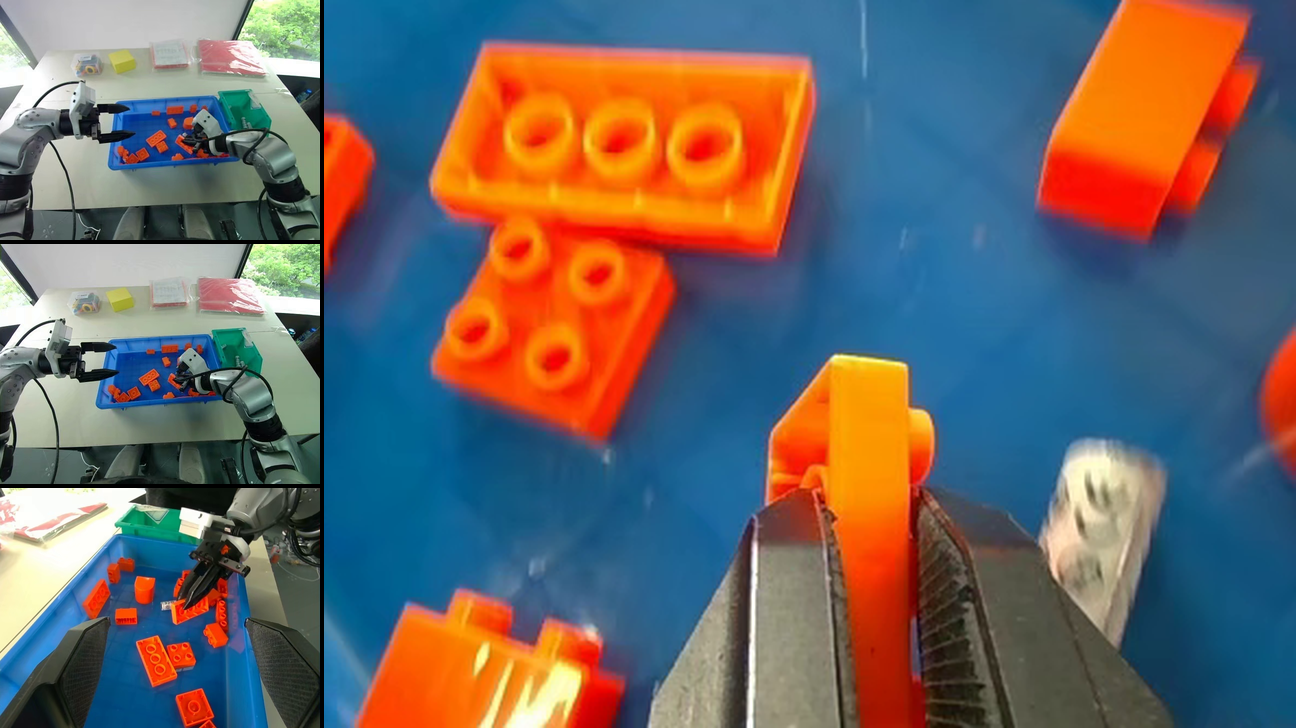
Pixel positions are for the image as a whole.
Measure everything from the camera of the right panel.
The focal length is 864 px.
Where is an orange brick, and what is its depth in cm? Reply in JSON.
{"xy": [862, 457], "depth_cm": 10.0}
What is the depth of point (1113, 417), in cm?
13.2
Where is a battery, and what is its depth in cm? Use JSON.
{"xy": [1098, 535], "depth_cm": 11.0}
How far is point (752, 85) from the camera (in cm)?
14.4
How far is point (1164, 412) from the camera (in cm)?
13.1
